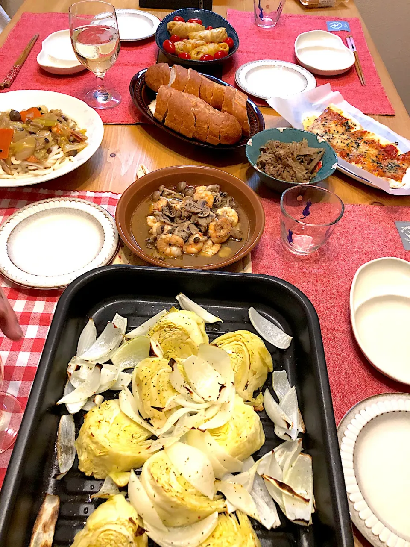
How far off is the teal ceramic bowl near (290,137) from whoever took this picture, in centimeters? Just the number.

89.5

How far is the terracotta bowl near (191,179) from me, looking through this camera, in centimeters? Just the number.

83.8

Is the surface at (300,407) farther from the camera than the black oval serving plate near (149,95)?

No.

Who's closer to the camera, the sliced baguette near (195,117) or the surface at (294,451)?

surface at (294,451)

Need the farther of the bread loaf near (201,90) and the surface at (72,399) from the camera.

bread loaf near (201,90)

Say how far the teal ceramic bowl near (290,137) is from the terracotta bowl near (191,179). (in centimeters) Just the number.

19.3

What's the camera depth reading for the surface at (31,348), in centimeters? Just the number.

65.4

